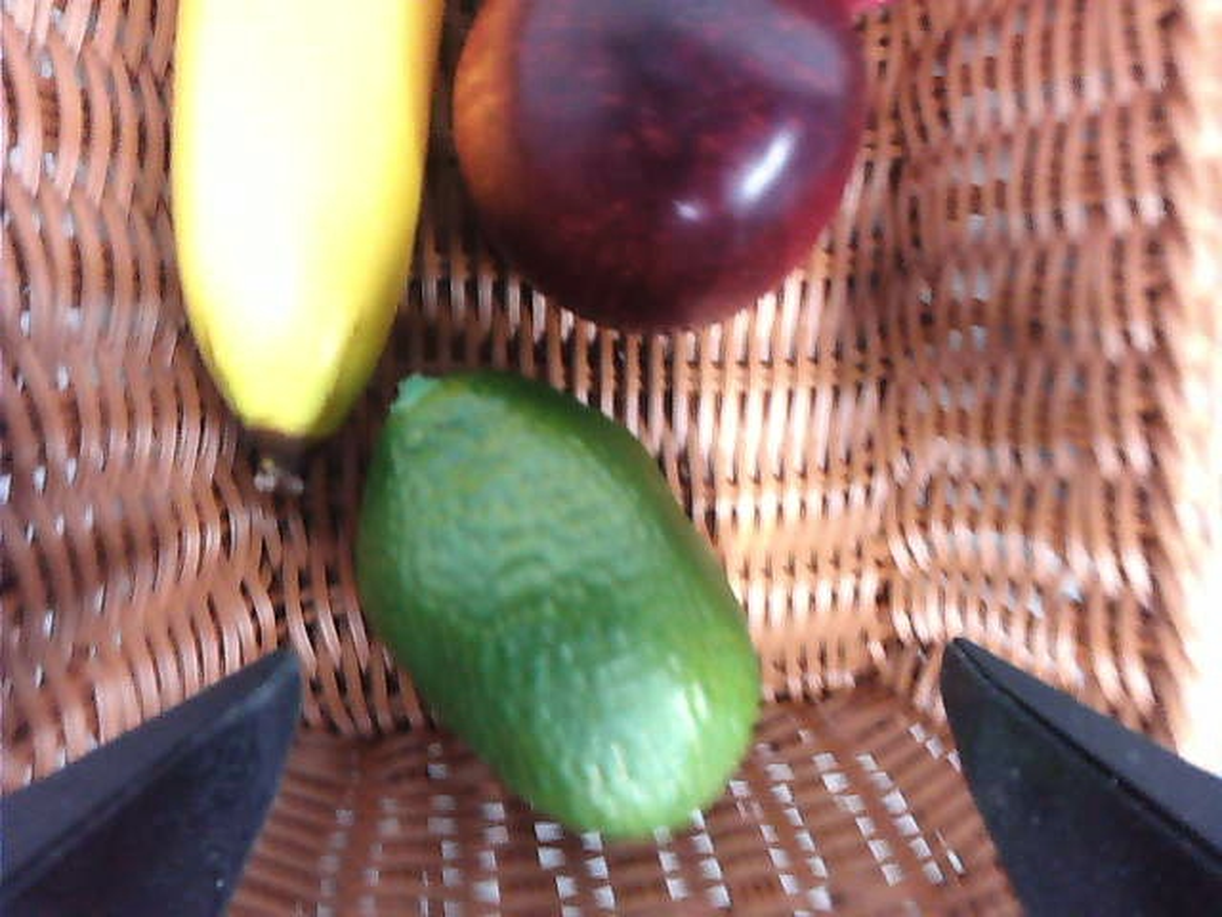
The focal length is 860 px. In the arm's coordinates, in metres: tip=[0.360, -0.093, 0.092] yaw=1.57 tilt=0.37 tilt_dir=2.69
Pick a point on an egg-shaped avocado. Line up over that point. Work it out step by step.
Egg-shaped avocado: at (554, 602)
Where the gripper would land: (626, 658)
Offset right in the picture: about -0.010 m
Offset up in the picture: about 0.008 m
Picture right, in the arm's axes = (cos(yaw), sin(yaw)) = (cos(1.57), sin(1.57)) = (0.001, 1.000)
Picture up, in the arm's axes = (-sin(yaw), cos(yaw)) = (-1.000, 0.001)
Move = offset right * picture right + offset up * picture up = -0.010 * (0.001, 1.000) + 0.008 * (-1.000, 0.001) = (-0.008, -0.010) m
Goal = tip + move = (0.360, -0.093) + (-0.008, -0.010) = (0.352, -0.103) m
Distance to move = sqrt((-0.008)^2 + (-0.010)^2) = 0.013 m
Lined up before moving (within 0.02 m)? 0.013 < 0.02, so yes
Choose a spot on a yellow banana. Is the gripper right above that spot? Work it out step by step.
Yellow banana: at (298, 191)
Where the gripper would land: (626, 658)
Offset right in the picture: about -0.048 m
Offset up in the picture: about 0.071 m
Picture right, in the arm's axes = (cos(yaw), sin(yaw)) = (cos(1.57), sin(1.57)) = (0.001, 1.000)
Picture up, in the arm's axes = (-sin(yaw), cos(yaw)) = (-1.000, 0.001)
Move = offset right * picture right + offset up * picture up = -0.048 * (0.001, 1.000) + 0.071 * (-1.000, 0.001) = (-0.071, -0.048) m
Goal = tip + move = (0.360, -0.093) + (-0.071, -0.048) = (0.289, -0.141) m
Distance to move = sqrt((-0.071)^2 + (-0.048)^2) = 0.086 m
Lined up (within 0.02 m)? 0.086 >= 0.02, so no
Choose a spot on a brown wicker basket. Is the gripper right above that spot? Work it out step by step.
Brown wicker basket: at (993, 383)
Where the gripper would land: (626, 658)
Offset right in the picture: about 0.077 m
Offset up in the picture: about 0.042 m
Picture right, in the arm's axes = (cos(yaw), sin(yaw)) = (cos(1.57), sin(1.57)) = (0.001, 1.000)
Picture up, in the arm's axes = (-sin(yaw), cos(yaw)) = (-1.000, 0.001)
Move = offset right * picture right + offset up * picture up = 0.077 * (0.001, 1.000) + 0.042 * (-1.000, 0.001) = (-0.042, 0.077) m
Goal = tip + move = (0.360, -0.093) + (-0.042, 0.077) = (0.318, -0.016) m
Distance to move = sqrt((-0.042)^2 + 0.077^2) = 0.088 m
Lined up (within 0.02 m)? 0.088 >= 0.02, so no
